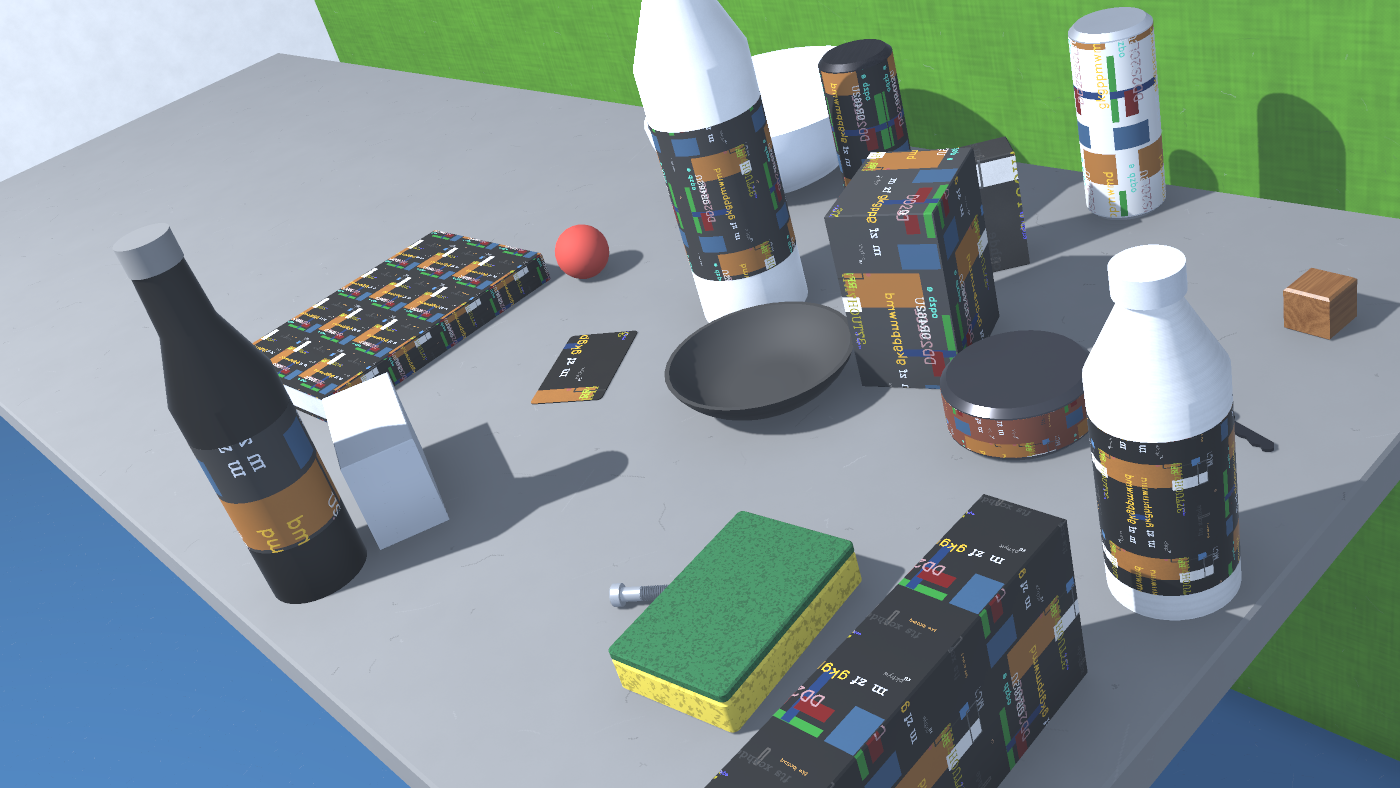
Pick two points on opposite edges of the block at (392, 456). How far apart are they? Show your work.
Actual span ≈ 4.8 cm
Edge pixels: (344, 477), (420, 444)
Span in pixels = √((420 − 344)² + (477 − 444)²) = 83 px
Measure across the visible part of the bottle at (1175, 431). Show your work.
Actual span ≈ 5.8 cm
Edge pixels: (1089, 436), (1234, 428)
Span in pixels = √((1234 − 1089)² + (436 − 428)²) = 145 px
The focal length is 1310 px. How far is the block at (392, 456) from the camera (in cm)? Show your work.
Depth = focal length × actual span ÷ span in pixels = 1310 × 4.8 ÷ 83 = 75.8 cm
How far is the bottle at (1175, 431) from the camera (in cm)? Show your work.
Depth = focal length × actual span ÷ span in pixels = 1310 × 5.8 ÷ 145 = 52.4 cm
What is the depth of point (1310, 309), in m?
0.732
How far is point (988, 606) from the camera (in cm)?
50.5
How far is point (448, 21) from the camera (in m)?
1.722
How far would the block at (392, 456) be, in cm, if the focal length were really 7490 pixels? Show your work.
Depth = focal length × actual span ÷ span in pixels = 7490 × 4.8 ÷ 83 = 433.2 cm
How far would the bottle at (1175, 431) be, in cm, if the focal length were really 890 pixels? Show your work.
Depth = focal length × actual span ÷ span in pixels = 890 × 5.8 ÷ 145 = 35.6 cm
